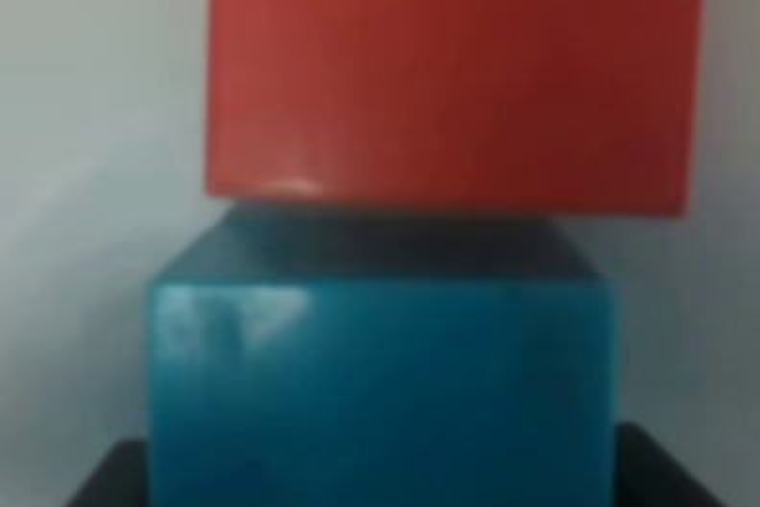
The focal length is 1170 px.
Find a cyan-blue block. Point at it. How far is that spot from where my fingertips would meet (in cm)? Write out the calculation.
Where the fingertips would meet: at (350, 488), depth ~ 12.0 cm
Cyan-blue block: at (380, 446), depth ~ 10.4 cm
Ahead = object depth - fingertip depth = 10.4 - 12.0 = -1.6 cm
Right of the fingertips ~ 0.2 cm
Down from the fingertips ~ -0.8 cm
Distance = sqrt(ahead**2 + right**2 + down**2) = sqrt((-1.6)**2 + 0.2**2 + (-0.8)**2) = 1.8 cm
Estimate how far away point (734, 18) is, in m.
0.134
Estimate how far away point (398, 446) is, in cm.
10.4
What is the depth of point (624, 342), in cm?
13.7
